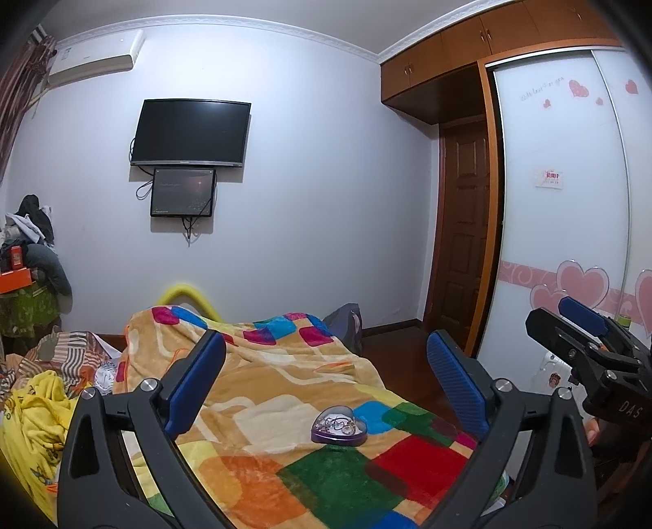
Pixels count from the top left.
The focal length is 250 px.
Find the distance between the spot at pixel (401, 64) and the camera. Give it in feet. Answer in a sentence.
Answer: That's 4.9 feet.
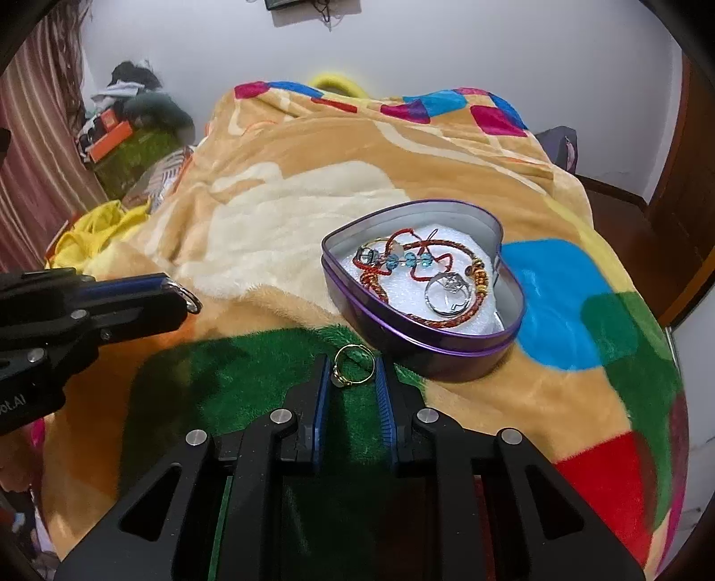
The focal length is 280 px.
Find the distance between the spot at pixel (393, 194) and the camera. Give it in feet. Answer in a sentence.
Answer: That's 0.7 feet.
